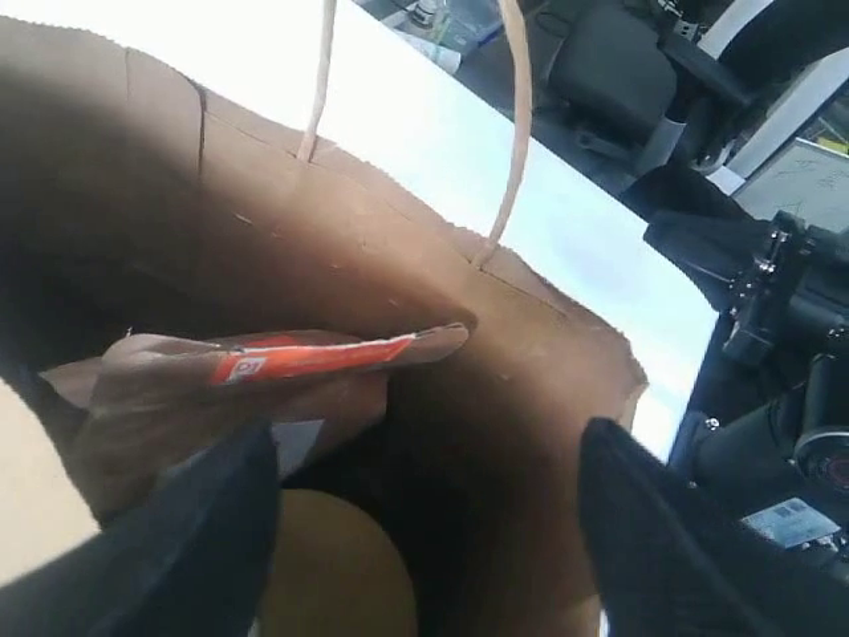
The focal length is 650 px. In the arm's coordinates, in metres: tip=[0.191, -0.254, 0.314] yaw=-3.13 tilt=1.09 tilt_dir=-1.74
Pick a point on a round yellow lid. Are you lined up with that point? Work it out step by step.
Round yellow lid: at (330, 571)
Spot straight below the gripper: (294, 628)
Gap right in the image ~ 0.010 m
Gap up in the image ~ 0.019 m
Image right, in the arm's axes = (cos(yaw), sin(yaw)) = (cos(-3.13), sin(-3.13)) = (-1.000, -0.012)
Image up, in the arm's axes = (-sin(yaw), cos(yaw)) = (0.012, -1.000)
Move = gap right * image right + gap up * image up = 0.010 * (-1.000, -0.012) + 0.019 * (0.012, -1.000) = (-0.010, -0.019) m
New position = tip + move = (0.191, -0.254) + (-0.010, -0.019) = (0.181, -0.273) m
Length of the move = sqrt((-0.010)**2 + (-0.019)**2) = 0.021 m
Lined up (within 0.02 m)? 0.021 >= 0.02, so no
